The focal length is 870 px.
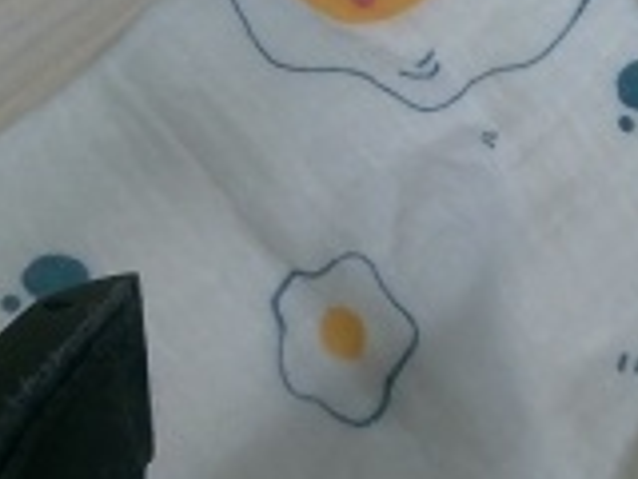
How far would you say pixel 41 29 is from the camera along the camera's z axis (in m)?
0.179

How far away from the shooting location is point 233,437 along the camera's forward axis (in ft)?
0.526

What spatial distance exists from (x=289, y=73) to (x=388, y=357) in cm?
5.4

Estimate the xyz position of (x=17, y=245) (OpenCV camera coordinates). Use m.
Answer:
(-0.052, 0.001, 0.155)

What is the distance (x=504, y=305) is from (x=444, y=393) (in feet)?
0.064

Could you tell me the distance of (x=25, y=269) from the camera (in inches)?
6.05

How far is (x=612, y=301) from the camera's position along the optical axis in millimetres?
158

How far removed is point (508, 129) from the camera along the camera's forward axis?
163mm

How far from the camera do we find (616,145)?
0.532 feet

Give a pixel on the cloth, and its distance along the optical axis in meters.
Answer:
(424,333), 0.155 meters

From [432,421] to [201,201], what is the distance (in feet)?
0.190

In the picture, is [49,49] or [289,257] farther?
[49,49]

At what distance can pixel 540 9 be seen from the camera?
0.550 feet

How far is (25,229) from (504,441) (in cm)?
9.4

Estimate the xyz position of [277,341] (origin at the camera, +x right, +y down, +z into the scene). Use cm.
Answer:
(-0.7, 1.8, 15.7)

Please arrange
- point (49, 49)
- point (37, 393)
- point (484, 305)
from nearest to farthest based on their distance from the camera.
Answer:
point (37, 393) < point (484, 305) < point (49, 49)

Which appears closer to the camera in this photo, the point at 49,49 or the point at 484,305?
the point at 484,305

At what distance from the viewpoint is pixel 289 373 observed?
6.21 inches
